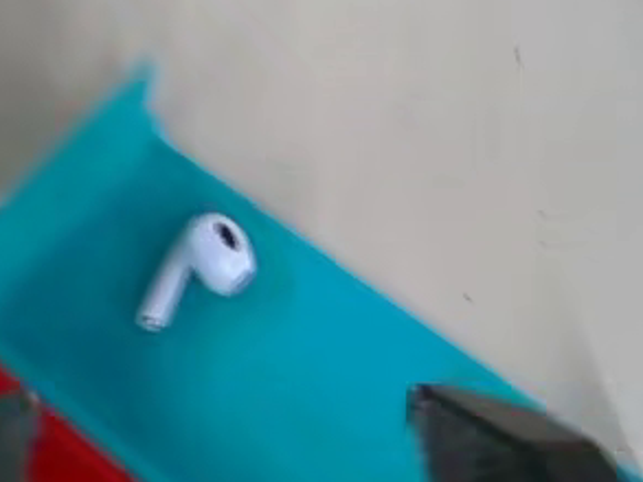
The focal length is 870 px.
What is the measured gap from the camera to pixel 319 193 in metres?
0.228

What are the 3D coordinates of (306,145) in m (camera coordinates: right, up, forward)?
(-0.005, 0.025, 0.234)

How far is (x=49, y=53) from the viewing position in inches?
9.01

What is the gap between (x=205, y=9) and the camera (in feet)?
0.814

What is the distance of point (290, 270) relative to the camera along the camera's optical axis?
21.4 cm

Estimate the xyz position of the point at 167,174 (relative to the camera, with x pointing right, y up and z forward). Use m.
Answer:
(-0.039, 0.017, 0.219)

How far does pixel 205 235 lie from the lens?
0.656ft

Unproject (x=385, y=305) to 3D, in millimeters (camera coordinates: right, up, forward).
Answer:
(15, -16, 217)

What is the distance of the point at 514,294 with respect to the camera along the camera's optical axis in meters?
0.228

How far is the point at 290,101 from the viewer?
24.0cm

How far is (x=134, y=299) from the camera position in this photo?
19.8 centimetres

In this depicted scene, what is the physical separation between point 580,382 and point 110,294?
11.5cm

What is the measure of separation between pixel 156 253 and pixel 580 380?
0.352 ft

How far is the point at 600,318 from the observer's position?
23.0 cm
